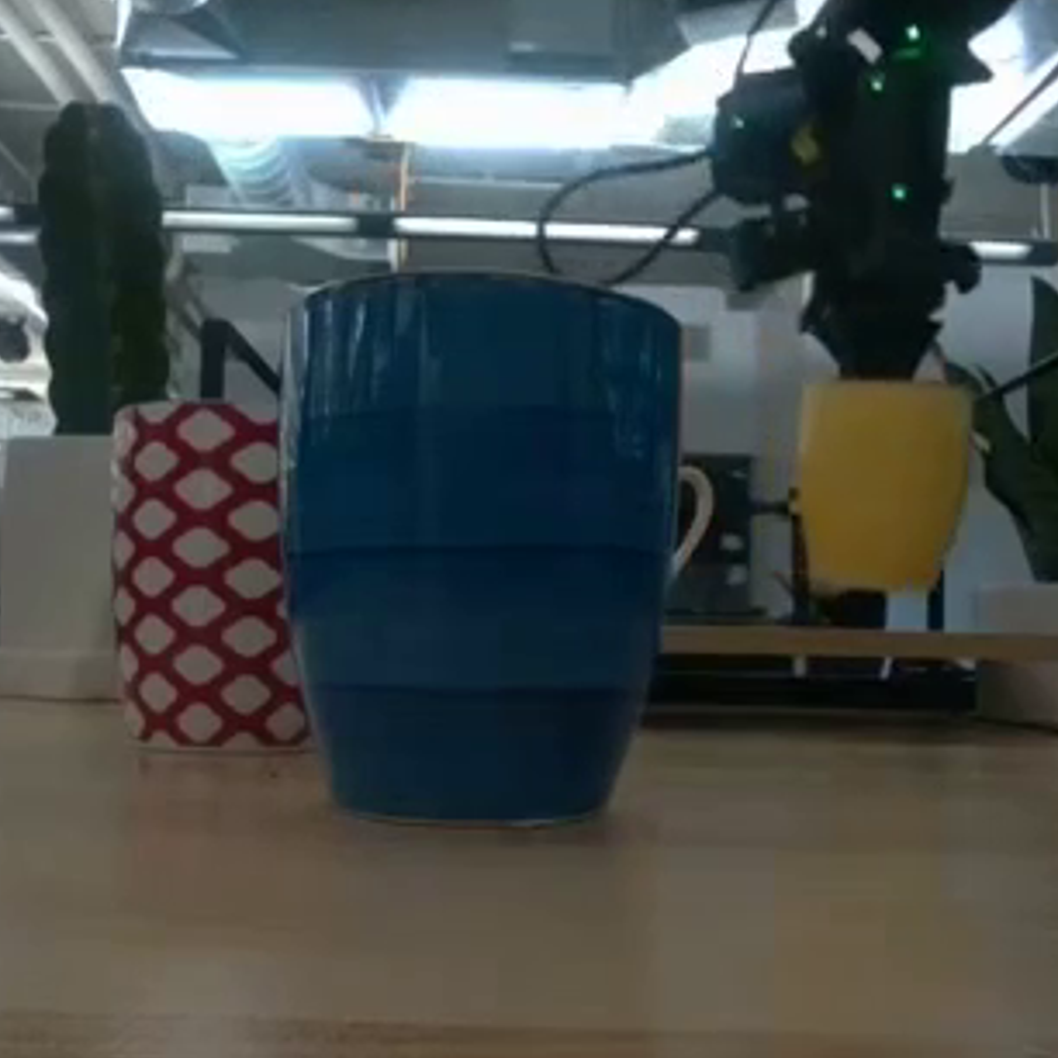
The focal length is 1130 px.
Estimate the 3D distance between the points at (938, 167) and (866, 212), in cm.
4.7
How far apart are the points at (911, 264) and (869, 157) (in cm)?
10.1
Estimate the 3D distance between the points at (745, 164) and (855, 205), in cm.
8.5
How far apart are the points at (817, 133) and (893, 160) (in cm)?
5.7
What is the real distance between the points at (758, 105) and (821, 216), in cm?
10.0
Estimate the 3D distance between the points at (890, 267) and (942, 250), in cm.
2.5
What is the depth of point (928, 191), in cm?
60.1
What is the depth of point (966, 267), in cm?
53.2
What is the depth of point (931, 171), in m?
0.602
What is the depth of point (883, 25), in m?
0.607
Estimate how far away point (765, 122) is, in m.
0.646
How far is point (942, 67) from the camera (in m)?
0.592
